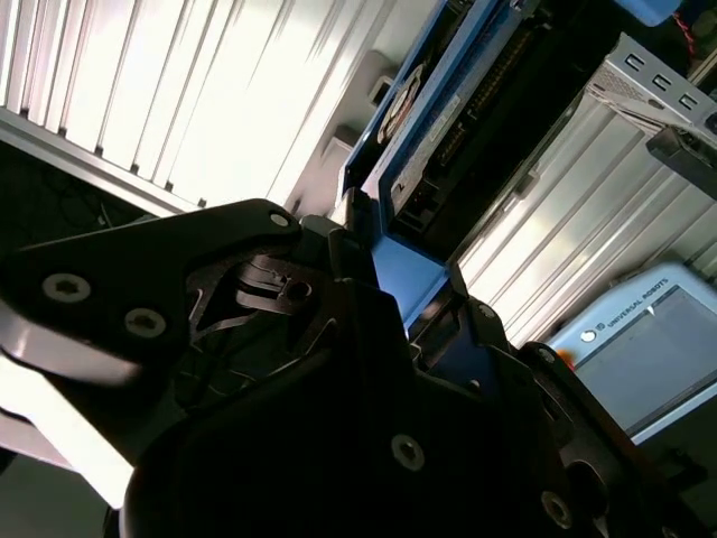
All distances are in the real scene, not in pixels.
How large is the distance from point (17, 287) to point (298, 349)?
0.183 ft

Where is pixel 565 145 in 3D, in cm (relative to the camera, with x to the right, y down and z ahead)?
(21.4, -12.5, 45.3)

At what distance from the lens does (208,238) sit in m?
0.09

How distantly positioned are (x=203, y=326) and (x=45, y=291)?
0.122ft

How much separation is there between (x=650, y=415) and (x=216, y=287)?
0.69 metres

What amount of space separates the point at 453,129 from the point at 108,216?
1548 millimetres

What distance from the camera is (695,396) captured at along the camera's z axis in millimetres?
575

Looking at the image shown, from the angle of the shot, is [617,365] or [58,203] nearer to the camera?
[617,365]

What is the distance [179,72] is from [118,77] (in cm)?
6.4

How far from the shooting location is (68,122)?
461mm

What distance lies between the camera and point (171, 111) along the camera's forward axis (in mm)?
452

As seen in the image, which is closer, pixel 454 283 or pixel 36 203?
pixel 454 283

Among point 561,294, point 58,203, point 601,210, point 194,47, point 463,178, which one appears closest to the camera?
point 463,178

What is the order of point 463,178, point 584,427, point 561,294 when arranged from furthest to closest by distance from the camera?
1. point 561,294
2. point 463,178
3. point 584,427

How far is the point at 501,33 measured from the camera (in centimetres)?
11.8

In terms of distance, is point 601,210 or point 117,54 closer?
point 117,54

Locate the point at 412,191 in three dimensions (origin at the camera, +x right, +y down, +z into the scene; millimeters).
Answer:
(17, -23, 135)

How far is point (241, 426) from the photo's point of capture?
0.07 m

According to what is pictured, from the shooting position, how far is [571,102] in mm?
117

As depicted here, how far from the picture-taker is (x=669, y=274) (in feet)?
1.58

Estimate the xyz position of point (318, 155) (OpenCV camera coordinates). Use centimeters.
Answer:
(-4.0, -11.7, 46.4)

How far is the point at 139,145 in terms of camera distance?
47.1 cm
